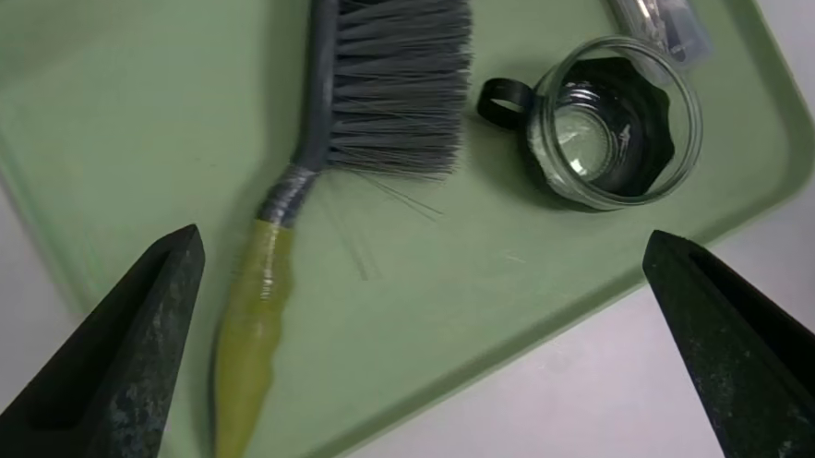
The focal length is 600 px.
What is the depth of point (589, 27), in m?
0.317
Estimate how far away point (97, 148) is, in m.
0.281
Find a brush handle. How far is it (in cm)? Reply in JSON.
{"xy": [261, 287], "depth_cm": 25.9}
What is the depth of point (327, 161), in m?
0.270
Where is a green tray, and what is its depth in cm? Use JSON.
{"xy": [125, 45], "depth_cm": 28.5}
